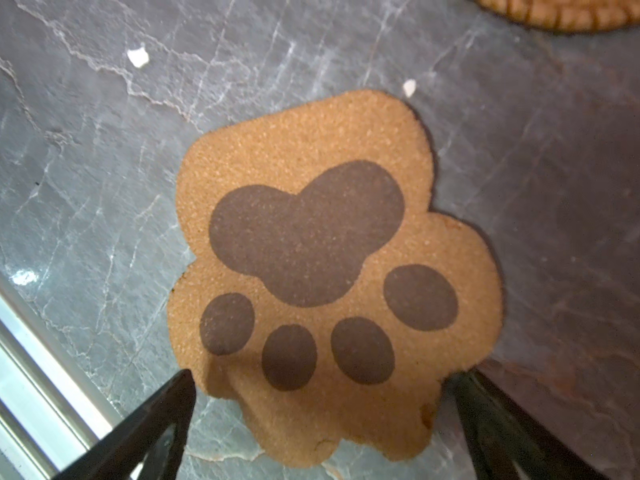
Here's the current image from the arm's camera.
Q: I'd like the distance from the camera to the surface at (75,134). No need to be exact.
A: 0.11 m
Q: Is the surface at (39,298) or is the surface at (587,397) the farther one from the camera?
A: The surface at (39,298)
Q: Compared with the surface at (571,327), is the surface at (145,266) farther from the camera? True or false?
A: True
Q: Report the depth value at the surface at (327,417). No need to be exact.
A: 0.10 m
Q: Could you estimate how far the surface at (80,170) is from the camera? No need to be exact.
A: 0.11 m
